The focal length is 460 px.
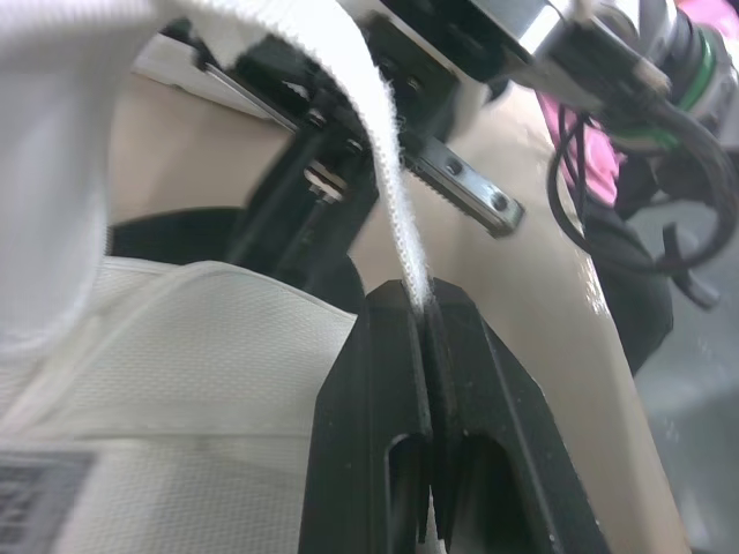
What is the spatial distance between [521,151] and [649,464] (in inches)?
9.08

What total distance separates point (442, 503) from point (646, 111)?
0.102m

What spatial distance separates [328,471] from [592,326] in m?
0.232

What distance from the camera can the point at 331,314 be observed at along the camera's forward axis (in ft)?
0.386

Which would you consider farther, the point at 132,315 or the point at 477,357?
the point at 132,315

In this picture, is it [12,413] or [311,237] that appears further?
[311,237]

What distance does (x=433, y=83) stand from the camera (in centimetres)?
13.3

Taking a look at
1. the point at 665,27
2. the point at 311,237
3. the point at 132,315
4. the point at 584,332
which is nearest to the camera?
the point at 132,315

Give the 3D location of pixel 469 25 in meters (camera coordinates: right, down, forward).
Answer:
(0.021, -0.053, 0.099)

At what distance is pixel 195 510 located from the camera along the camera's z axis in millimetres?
72

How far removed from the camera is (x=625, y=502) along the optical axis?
7.25 inches

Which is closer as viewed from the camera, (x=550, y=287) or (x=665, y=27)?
(x=665, y=27)

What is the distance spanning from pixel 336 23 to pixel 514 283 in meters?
0.198

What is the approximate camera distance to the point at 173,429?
3.18 inches

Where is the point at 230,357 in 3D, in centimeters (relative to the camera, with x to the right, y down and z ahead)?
(-2.9, 1.8, 9.4)

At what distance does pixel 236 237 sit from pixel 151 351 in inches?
1.74

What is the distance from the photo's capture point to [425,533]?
0.197 ft

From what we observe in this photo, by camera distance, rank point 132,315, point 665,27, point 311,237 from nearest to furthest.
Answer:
1. point 132,315
2. point 311,237
3. point 665,27

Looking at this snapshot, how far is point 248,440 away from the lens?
0.083 m

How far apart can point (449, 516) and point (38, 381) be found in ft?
0.245

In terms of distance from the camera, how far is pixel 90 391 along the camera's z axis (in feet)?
0.268

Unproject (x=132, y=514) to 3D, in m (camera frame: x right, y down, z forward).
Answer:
(-0.038, 0.038, 0.070)

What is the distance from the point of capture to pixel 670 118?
4.42 inches
